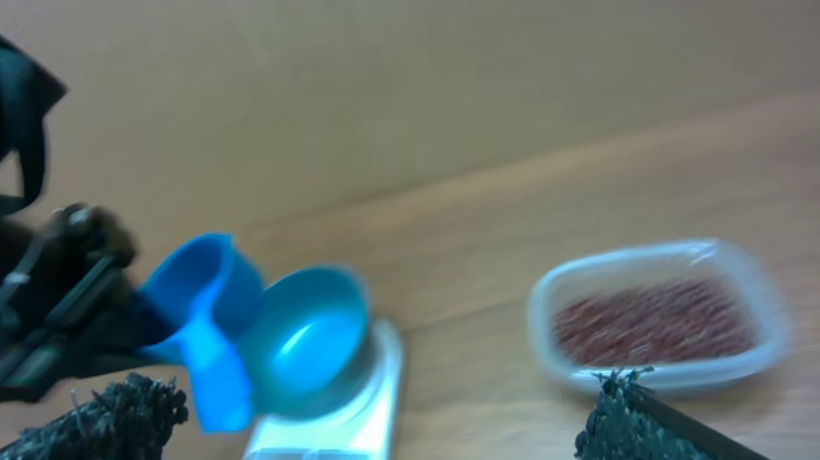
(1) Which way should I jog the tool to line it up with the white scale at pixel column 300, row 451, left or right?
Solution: left
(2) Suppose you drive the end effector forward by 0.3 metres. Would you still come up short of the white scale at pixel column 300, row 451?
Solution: No
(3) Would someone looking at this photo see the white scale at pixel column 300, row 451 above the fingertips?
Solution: No
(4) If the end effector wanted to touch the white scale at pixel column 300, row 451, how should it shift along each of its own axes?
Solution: Left 0.084 metres, down 0.295 metres and forward 0.230 metres
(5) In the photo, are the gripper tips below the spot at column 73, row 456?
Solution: No
